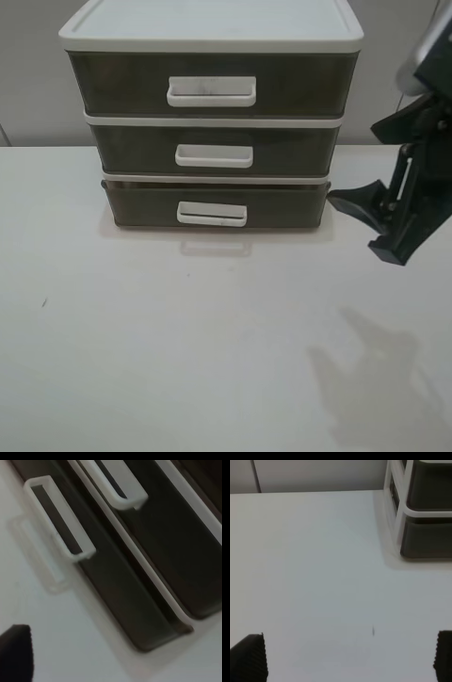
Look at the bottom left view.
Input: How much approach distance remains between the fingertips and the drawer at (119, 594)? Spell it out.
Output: twenty-two centimetres
